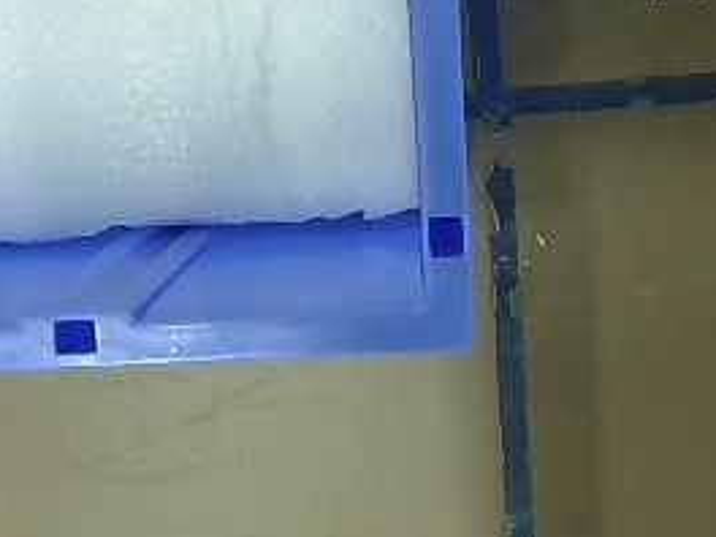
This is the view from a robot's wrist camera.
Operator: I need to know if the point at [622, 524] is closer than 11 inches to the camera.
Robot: Nope.
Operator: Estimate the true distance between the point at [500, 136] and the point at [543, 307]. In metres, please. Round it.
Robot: Around 0.06 metres.
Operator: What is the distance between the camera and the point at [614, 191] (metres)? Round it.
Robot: Around 0.45 metres.
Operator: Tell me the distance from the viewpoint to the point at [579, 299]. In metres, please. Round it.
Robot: Around 0.46 metres.
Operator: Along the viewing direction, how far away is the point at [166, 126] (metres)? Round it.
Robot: Around 0.41 metres.
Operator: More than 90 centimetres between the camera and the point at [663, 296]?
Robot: Nope.
